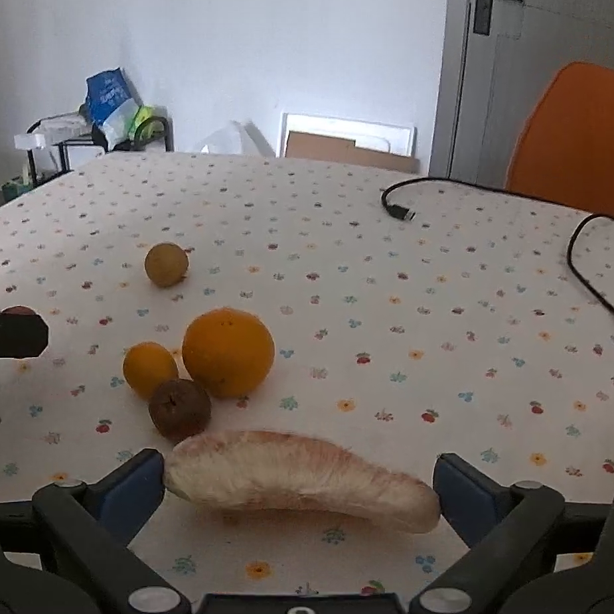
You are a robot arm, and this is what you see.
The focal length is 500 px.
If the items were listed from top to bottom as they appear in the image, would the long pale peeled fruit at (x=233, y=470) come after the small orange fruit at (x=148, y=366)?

Yes

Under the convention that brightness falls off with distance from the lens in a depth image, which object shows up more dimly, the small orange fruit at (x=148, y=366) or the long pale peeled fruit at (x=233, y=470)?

The small orange fruit

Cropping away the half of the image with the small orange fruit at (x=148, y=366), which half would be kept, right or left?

Right

